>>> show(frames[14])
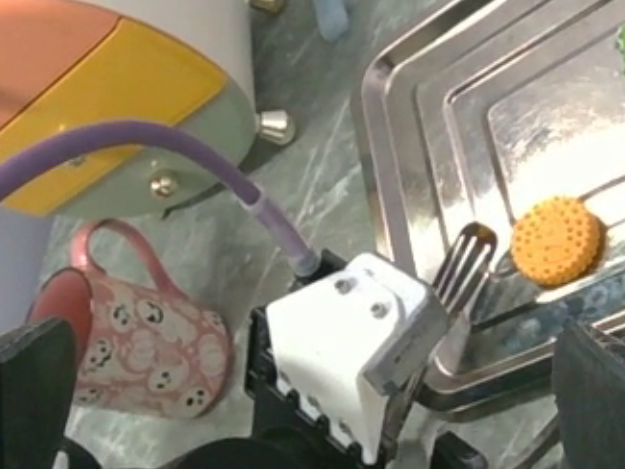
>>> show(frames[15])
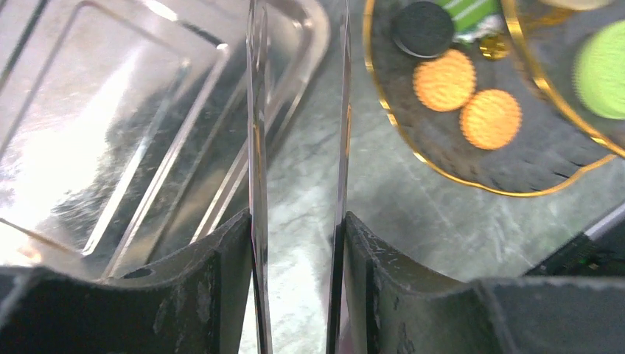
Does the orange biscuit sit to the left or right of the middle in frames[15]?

right

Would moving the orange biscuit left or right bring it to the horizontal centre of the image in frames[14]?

left

